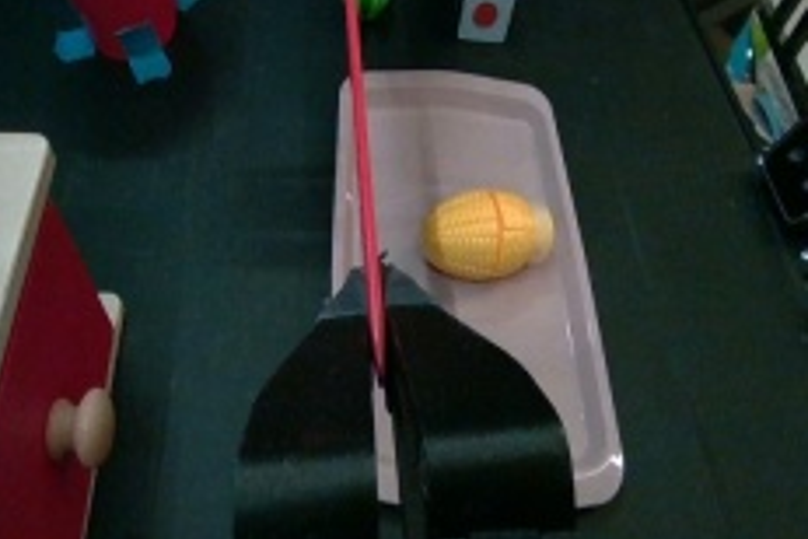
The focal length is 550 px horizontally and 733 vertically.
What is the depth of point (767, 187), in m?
0.378
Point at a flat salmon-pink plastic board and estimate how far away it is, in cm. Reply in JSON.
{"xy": [578, 320], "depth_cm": 31.6}
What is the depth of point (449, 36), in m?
0.430
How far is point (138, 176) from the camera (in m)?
0.348
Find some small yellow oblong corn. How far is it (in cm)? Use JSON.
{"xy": [491, 229], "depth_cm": 30.3}
